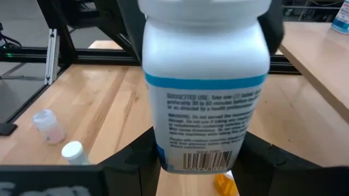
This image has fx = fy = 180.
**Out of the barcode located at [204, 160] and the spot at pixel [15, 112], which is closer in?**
The barcode located at [204, 160].

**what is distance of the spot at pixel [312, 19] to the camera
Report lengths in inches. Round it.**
105 in.

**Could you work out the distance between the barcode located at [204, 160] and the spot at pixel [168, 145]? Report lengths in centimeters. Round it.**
2 cm.

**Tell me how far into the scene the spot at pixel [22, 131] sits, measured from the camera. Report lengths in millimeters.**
339 mm.

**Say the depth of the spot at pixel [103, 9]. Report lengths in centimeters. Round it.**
12 cm.

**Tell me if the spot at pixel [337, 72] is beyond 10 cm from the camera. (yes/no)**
Yes.

